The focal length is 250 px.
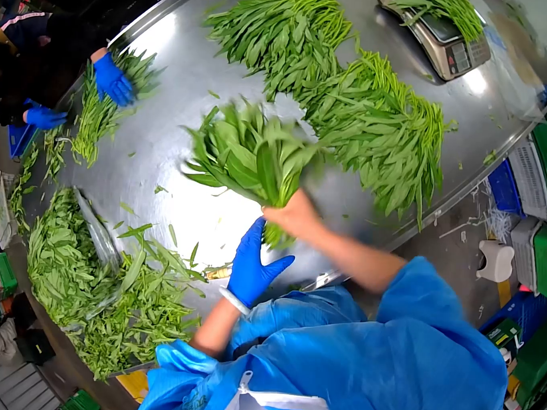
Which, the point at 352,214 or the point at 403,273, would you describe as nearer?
the point at 403,273

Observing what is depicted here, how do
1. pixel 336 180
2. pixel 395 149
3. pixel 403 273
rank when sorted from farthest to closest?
pixel 336 180 → pixel 395 149 → pixel 403 273

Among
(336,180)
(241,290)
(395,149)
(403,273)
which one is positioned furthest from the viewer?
(336,180)

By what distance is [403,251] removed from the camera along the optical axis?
4.041ft

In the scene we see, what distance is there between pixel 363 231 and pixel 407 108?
0.37 meters

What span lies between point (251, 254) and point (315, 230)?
0.12m

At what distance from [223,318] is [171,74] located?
2.203 feet

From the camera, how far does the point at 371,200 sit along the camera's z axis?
59.2 centimetres

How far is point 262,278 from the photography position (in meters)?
0.40

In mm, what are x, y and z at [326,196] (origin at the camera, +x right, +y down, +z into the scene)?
(134, -22, 611)

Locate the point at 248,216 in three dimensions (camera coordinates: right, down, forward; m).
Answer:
(-0.063, 0.028, 0.620)

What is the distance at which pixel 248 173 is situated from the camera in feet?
1.11

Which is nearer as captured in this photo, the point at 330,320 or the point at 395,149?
the point at 330,320

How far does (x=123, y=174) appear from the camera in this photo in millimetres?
657

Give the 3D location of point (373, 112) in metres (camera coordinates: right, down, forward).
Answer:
(0.228, -0.214, 0.505)

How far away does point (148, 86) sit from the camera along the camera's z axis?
62.1 centimetres

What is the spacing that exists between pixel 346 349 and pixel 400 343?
0.209 feet

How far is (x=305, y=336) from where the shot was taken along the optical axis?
0.909 feet

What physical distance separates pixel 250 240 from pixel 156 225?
0.38 metres

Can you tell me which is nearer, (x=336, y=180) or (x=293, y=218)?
(x=293, y=218)

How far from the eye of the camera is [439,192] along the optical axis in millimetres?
571

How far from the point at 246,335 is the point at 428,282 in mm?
318

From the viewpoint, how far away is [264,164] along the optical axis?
0.34m
